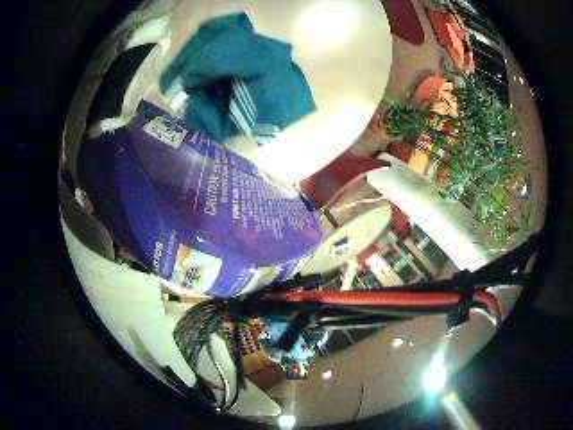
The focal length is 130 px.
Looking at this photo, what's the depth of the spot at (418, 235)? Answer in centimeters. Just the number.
320.6
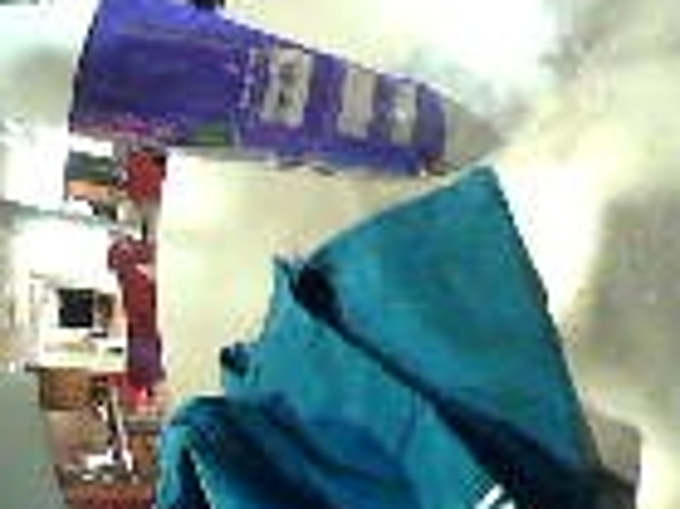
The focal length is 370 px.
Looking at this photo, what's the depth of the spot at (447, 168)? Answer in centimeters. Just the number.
16.2
